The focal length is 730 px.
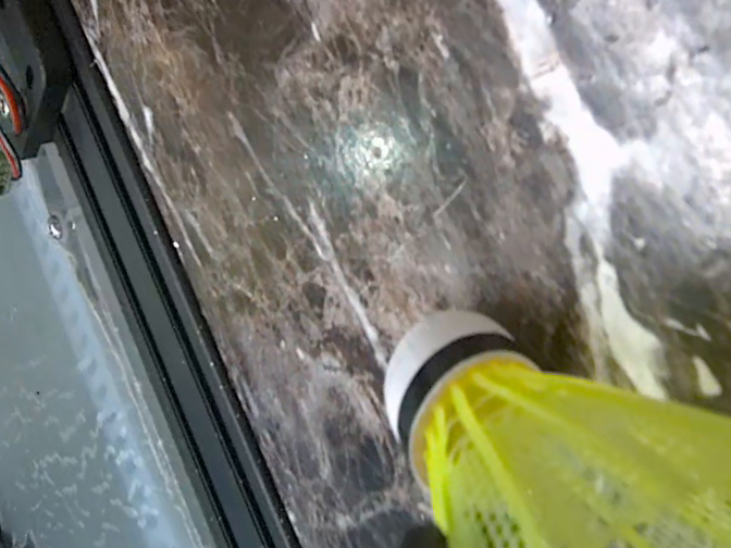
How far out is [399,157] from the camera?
0.15 metres

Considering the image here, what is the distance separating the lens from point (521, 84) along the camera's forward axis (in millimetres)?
120

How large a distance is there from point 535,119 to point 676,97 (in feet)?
0.09

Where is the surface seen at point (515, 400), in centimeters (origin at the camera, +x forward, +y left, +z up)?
(11.0, -2.3, -1.7)

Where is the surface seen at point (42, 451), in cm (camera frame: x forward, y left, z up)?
(46.3, 17.8, -8.8)

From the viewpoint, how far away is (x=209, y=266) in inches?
9.35

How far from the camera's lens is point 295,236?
19.2 centimetres

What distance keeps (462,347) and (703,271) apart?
0.133 feet

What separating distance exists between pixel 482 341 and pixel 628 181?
0.116 ft

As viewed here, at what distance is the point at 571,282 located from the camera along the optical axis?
0.12 meters

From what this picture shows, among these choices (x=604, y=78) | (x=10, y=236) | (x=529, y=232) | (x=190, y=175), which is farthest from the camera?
(x=10, y=236)

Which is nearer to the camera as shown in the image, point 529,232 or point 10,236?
point 529,232

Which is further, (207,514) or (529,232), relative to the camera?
(207,514)

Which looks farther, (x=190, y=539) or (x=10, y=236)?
(x=10, y=236)

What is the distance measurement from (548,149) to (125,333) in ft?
0.73

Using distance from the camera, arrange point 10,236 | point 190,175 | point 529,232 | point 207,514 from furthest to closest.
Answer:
point 10,236 > point 207,514 > point 190,175 > point 529,232

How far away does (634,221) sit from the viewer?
111 mm

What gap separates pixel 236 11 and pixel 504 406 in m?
0.12

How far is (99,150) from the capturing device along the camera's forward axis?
10.91 inches

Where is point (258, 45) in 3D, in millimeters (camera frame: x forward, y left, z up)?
(179, 26, 53)

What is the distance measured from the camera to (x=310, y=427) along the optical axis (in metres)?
0.22

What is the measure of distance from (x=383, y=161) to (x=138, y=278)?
153mm

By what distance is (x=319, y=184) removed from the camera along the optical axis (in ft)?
0.58
